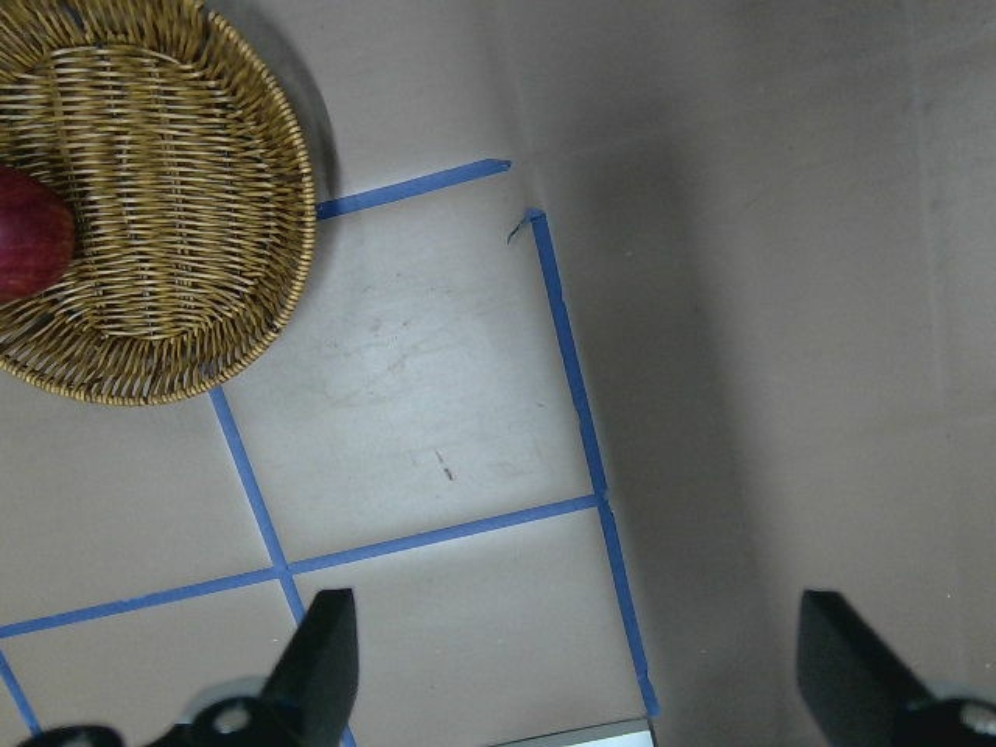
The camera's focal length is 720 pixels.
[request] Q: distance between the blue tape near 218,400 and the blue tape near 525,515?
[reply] 9 inches
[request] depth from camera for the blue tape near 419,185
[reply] 18 inches
